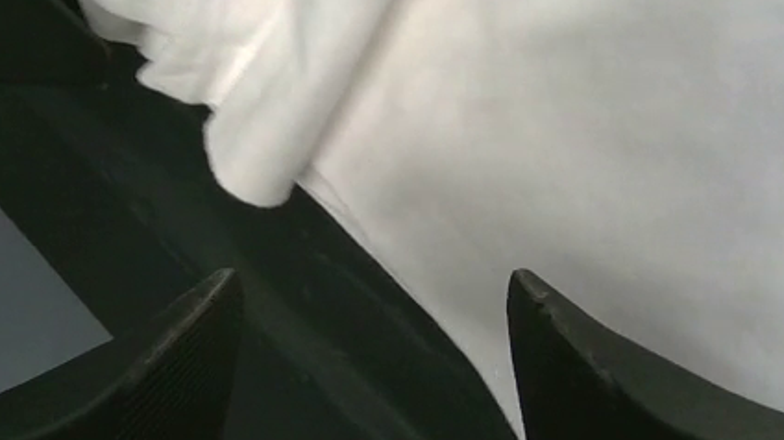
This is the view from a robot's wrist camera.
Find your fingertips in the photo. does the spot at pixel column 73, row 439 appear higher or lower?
lower
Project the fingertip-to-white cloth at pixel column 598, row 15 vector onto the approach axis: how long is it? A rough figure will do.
about 5 centimeters
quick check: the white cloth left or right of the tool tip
right
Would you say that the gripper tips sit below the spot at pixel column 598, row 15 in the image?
yes
